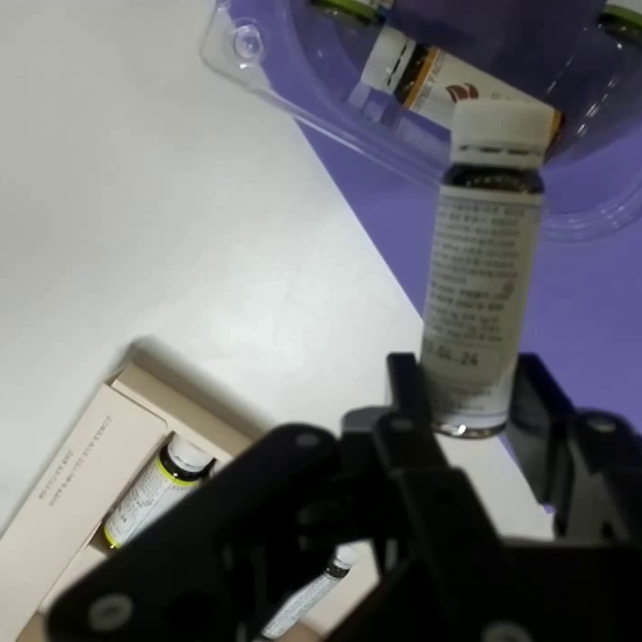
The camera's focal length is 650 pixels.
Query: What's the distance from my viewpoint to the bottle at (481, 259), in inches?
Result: 5.8 inches.
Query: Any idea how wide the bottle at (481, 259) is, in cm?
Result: 2.3 centimetres.
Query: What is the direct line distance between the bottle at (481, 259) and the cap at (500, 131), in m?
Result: 0.028 metres.
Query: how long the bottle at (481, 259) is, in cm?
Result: 7.8 centimetres.
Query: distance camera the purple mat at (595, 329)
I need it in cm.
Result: 30.1 centimetres.
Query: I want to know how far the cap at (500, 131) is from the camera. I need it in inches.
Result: 5.6 inches.
